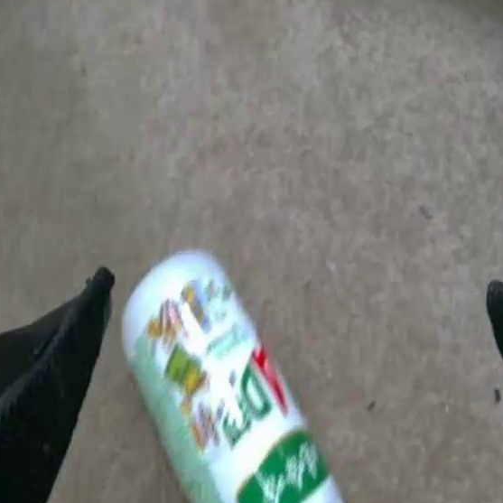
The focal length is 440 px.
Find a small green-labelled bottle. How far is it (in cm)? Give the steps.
Pixel: (231, 421)
Endpoints: (170, 460), (297, 404)
Span in pixels = sqrt((297 - 170)^2 + (460 - 404)^2) = 139 px
Physical span ≈ 5.1 cm
Distance = focal length * physical span / span in pixels = 440 * 5.1 / 139 = 16.1 cm
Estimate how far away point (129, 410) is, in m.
0.198
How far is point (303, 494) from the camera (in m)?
0.150
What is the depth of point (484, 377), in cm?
23.7
